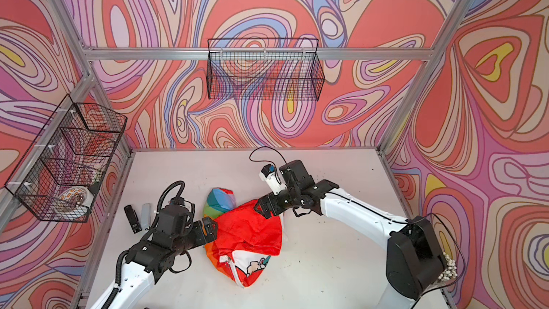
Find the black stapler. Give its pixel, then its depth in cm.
(132, 217), 96.6 cm
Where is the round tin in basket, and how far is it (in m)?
(76, 200), 0.717 m
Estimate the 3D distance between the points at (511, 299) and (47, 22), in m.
1.45
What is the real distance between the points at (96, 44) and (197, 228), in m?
0.71
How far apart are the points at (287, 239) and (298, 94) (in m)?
0.56
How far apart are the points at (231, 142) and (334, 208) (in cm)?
73.5
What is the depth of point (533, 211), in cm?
61.3
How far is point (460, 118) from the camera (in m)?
0.81
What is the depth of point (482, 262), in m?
0.75
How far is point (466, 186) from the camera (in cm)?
79.3
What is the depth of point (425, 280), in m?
0.48
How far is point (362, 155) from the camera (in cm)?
124.1
